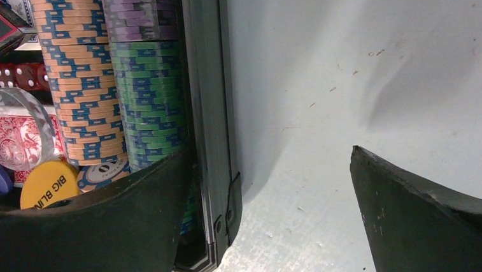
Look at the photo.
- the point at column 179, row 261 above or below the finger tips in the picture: Below.
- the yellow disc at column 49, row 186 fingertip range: 16cm.
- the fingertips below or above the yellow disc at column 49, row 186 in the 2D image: Above.
